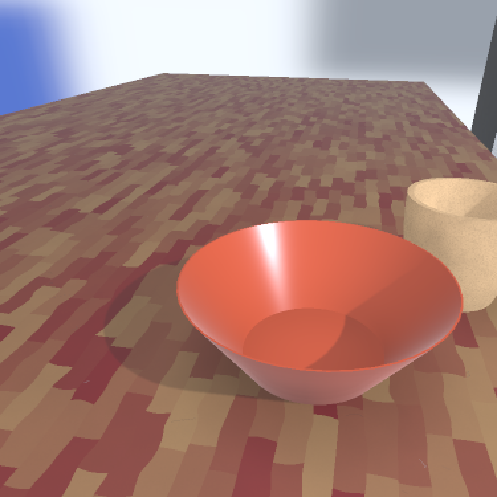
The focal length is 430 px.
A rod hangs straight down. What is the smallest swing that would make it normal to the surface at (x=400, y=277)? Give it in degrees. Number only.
59

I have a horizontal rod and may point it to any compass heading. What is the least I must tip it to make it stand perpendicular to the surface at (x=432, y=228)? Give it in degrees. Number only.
3

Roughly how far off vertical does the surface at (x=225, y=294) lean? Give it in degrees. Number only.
31

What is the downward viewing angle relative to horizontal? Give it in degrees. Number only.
27

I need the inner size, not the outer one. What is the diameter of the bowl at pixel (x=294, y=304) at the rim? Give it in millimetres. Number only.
153

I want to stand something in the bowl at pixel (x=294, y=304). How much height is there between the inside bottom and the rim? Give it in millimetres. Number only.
53

